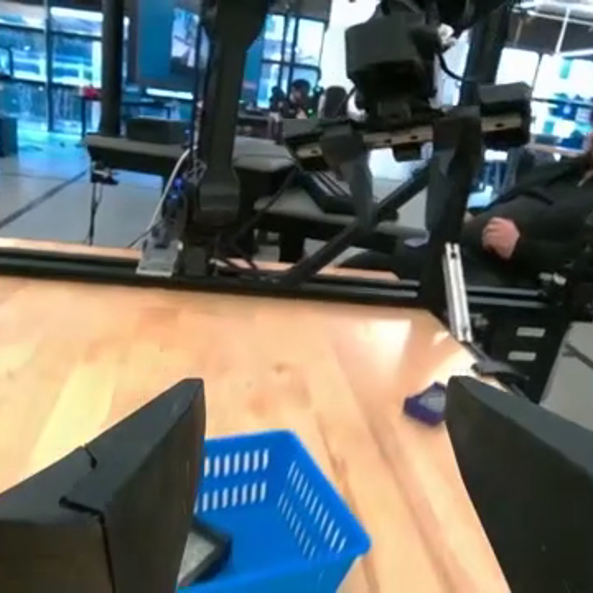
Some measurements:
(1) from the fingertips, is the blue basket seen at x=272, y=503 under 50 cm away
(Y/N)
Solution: Y
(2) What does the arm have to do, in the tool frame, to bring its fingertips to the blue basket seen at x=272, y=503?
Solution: left 1.2 cm, down 20.5 cm, forward 20.7 cm
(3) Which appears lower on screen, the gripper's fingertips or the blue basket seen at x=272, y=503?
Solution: the blue basket seen at x=272, y=503
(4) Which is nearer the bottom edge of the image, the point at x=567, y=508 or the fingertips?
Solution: the point at x=567, y=508
